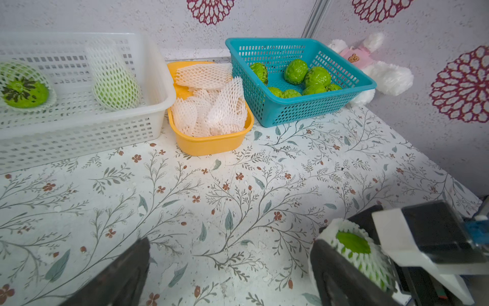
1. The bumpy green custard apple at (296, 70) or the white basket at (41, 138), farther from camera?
the bumpy green custard apple
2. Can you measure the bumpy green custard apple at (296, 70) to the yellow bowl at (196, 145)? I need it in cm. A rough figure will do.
42 cm
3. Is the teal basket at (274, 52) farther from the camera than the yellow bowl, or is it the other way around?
the teal basket
